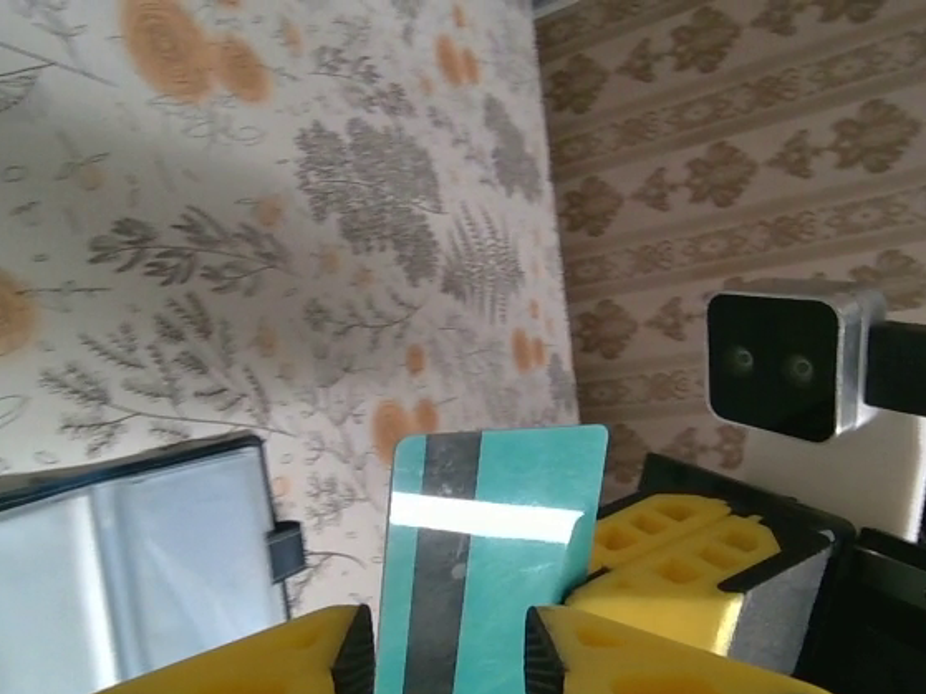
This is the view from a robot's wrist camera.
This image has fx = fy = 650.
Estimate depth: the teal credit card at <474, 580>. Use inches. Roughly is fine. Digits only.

5

